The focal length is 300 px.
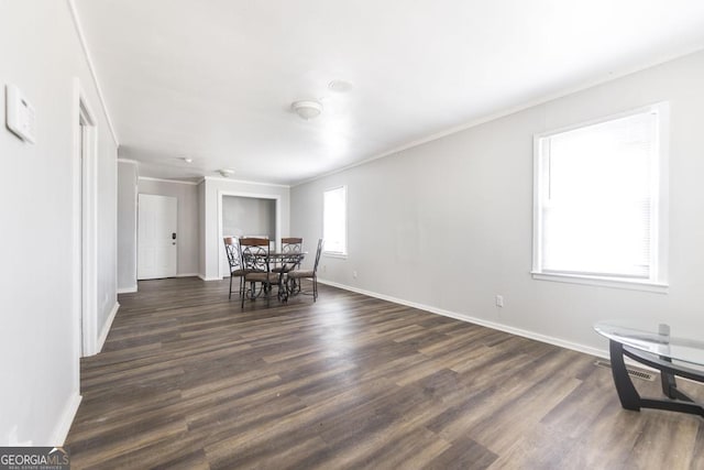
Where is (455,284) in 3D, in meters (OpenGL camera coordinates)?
(1.33, -0.64, -3.79)

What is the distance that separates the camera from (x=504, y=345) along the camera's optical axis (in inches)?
113

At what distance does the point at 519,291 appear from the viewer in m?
3.17

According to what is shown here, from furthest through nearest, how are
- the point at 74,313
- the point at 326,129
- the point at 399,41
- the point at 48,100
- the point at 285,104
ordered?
the point at 326,129 → the point at 285,104 → the point at 399,41 → the point at 74,313 → the point at 48,100

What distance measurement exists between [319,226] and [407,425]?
530cm

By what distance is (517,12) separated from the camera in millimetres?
1831

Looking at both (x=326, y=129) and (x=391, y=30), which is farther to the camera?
(x=326, y=129)

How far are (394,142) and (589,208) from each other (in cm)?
254

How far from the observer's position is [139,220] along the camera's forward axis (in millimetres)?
6562

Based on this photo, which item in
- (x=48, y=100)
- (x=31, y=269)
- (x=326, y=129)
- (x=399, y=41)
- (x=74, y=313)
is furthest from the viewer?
(x=326, y=129)

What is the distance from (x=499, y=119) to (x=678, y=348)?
252 cm

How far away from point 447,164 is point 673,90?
204cm

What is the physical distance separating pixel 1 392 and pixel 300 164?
503 cm

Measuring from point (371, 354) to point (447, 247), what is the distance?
1891 mm

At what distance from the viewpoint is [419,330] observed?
129 inches

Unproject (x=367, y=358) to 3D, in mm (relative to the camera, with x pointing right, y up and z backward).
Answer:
(138, -1066, -2555)

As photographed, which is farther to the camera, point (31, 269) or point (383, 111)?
point (383, 111)

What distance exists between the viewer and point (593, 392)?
202 centimetres

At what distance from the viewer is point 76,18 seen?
1817mm

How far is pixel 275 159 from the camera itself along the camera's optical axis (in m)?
5.21

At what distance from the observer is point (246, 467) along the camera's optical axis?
135 centimetres

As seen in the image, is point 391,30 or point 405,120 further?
point 405,120

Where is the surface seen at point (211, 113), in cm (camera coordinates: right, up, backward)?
(-157, 136, -331)
